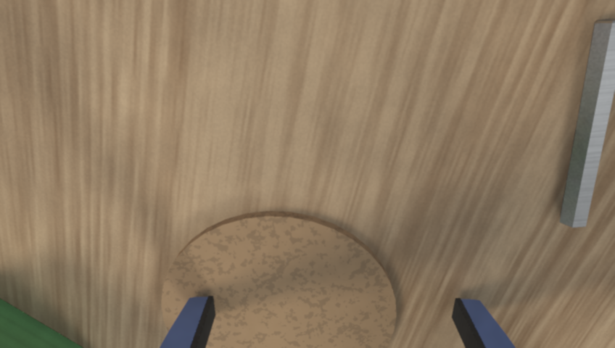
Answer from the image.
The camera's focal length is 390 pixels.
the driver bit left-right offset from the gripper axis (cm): right: 7.7
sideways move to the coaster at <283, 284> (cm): left: 2.0
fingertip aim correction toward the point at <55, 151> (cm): left: 10.0 and up: 6.4
